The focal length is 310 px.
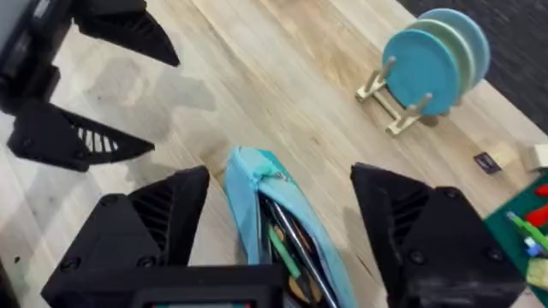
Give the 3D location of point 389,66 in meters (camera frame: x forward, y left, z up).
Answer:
(0.409, -0.145, 0.109)

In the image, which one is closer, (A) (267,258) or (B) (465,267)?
(B) (465,267)

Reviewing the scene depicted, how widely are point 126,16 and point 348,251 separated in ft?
1.192

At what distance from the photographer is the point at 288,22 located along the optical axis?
0.511 m

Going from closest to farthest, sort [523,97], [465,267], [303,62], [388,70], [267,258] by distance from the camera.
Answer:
1. [465,267]
2. [267,258]
3. [388,70]
4. [303,62]
5. [523,97]

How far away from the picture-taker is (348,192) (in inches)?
16.54

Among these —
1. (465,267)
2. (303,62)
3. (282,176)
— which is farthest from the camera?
(303,62)

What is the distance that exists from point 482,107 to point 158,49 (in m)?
0.437

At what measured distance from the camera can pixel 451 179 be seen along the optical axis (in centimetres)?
41.8

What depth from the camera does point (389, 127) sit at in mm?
431

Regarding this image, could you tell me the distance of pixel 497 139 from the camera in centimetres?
43.3

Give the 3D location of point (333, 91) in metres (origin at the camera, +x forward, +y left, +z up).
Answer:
(0.468, -0.083, 0.086)

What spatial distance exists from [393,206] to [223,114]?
35.9 centimetres

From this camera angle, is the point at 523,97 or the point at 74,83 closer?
the point at 74,83

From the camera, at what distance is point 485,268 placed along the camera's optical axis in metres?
0.103

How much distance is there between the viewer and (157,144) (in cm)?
45.4

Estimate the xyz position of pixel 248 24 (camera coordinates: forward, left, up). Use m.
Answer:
(0.513, 0.048, 0.206)

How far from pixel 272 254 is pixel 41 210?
0.329m

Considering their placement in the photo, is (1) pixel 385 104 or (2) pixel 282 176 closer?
(2) pixel 282 176

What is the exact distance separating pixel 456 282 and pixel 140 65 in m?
0.515

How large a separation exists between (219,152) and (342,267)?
224 mm

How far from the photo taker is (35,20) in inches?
9.89

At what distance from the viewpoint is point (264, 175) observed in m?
0.334
